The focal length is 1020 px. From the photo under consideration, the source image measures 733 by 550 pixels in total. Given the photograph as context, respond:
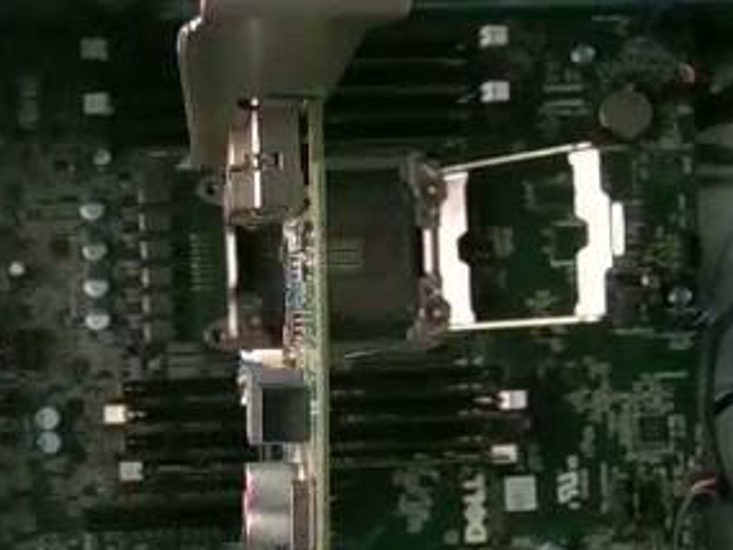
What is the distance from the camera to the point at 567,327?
0.414 metres

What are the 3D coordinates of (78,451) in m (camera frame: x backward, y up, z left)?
(-0.374, -0.067, 0.110)

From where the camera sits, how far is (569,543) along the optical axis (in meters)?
0.405

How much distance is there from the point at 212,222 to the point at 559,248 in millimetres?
136

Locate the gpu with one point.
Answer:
(281, 420)

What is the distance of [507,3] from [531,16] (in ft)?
0.040

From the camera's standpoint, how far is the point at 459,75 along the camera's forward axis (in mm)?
409

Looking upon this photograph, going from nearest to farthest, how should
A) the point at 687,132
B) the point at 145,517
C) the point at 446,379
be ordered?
the point at 145,517 < the point at 446,379 < the point at 687,132

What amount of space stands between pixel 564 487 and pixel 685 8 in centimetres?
19.2

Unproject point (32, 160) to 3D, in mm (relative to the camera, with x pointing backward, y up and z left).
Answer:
(-382, 44, 128)

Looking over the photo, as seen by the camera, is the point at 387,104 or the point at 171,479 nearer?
the point at 171,479

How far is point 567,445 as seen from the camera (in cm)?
40.9

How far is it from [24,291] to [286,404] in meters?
0.262

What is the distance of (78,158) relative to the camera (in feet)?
1.263

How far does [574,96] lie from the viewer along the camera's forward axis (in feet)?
1.383

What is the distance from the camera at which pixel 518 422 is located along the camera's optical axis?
1.312 ft

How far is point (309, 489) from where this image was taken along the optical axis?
14.3cm
